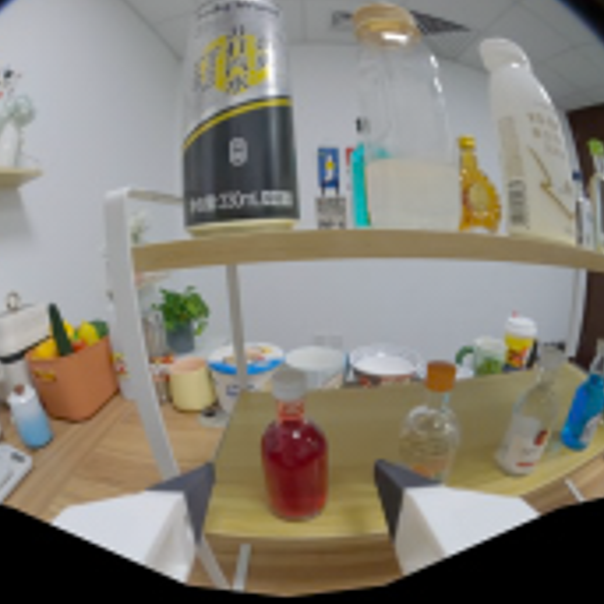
Of the spot at pixel 118,224 and the spot at pixel 266,287, the more distant from the viewpoint is the spot at pixel 266,287.
The spot at pixel 478,323 and the spot at pixel 83,277 differ in depth, and the closer of them is the spot at pixel 83,277.
From the camera's viewpoint, the farther of the spot at pixel 354,234 and the spot at pixel 471,97 is the spot at pixel 471,97.
